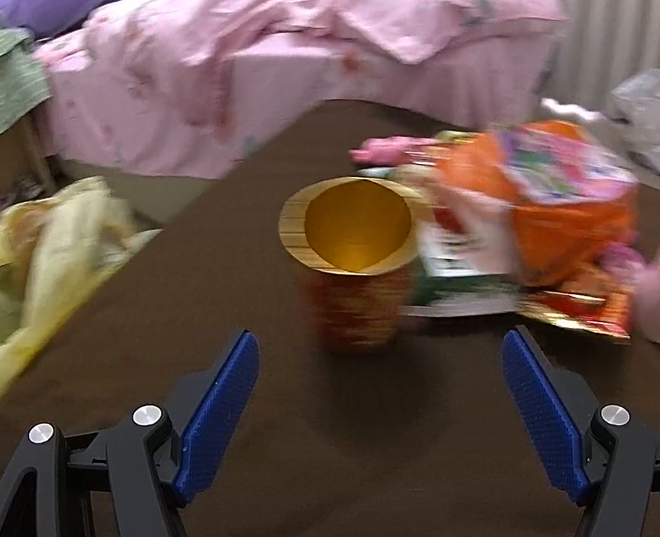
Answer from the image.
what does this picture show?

it shows a gripper open in front of a cup on a table, with a heap of bright packets beside it and a bed in the background.

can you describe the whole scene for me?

a gripper with two fingers is reaching over a dark brown table with a shiny paper cup on it. next to the cup there's a pile of colourful packets and other bits. behind the table is a bed with floral bedding, and a yellowish plastic bag is off to the left.

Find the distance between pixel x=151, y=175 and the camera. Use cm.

101.5

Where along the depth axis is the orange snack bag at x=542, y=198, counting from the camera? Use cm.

20.3

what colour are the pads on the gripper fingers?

they're blue.

